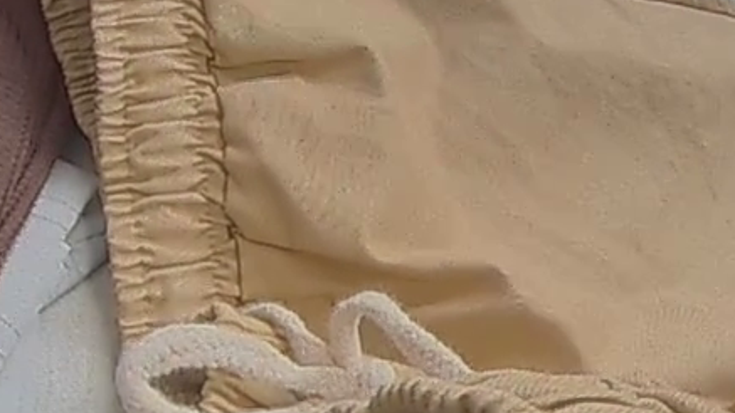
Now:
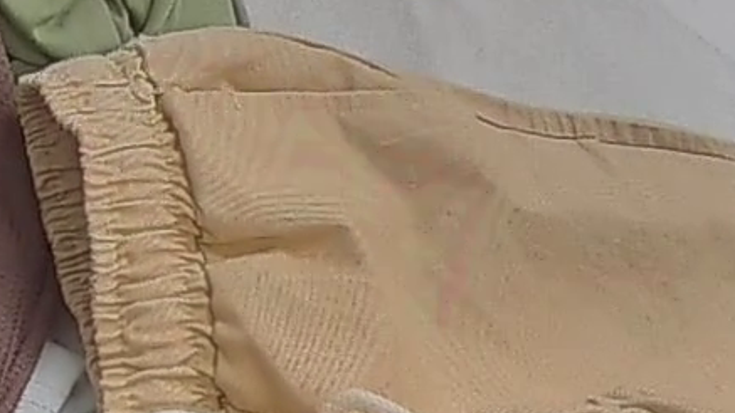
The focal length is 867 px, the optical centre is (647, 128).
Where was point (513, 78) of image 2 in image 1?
out of view
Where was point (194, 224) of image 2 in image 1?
[206, 44]
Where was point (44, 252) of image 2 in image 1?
[53, 68]
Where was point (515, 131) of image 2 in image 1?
out of view
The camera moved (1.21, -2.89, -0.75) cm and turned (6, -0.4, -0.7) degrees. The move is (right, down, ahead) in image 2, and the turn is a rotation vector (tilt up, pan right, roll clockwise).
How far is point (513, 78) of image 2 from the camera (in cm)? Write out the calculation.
Match in image 1: out of view, so can't triangulate
Estimated depth: about 42.2 cm
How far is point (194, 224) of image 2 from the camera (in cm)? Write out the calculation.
Match in image 1: (206, 44)
Lens distortion: too large to triangulate
Estimated depth: about 20.3 cm
